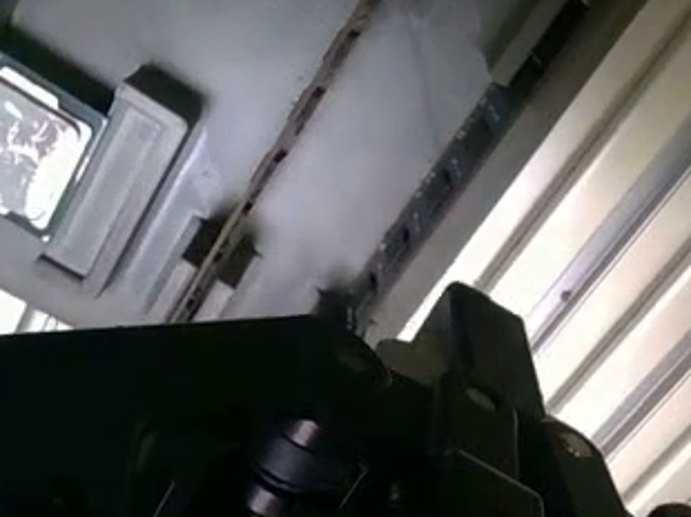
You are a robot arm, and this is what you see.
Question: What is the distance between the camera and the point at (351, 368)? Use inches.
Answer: 4.2 in

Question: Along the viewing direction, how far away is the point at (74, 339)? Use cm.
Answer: 9.3 cm

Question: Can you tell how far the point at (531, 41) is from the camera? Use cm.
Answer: 18.6 cm

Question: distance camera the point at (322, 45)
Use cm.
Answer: 21.3 cm

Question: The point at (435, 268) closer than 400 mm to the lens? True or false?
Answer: true

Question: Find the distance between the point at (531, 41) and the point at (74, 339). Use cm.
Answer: 12.6 cm

